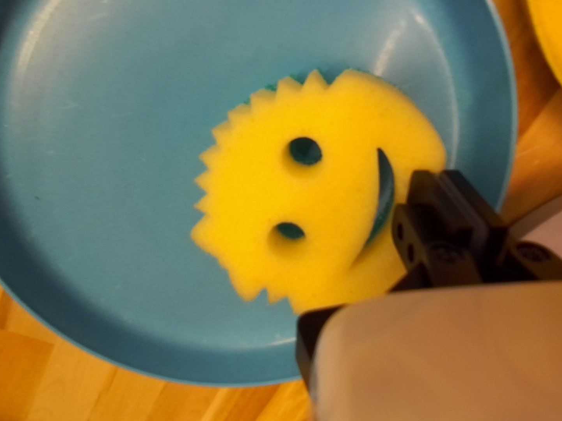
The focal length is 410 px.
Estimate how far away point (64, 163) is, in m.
0.20
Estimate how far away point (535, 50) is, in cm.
19.3
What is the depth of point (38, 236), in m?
0.21
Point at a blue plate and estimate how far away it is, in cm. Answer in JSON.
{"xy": [72, 146], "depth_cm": 19.4}
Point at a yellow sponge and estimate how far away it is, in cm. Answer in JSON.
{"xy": [294, 193], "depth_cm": 16.3}
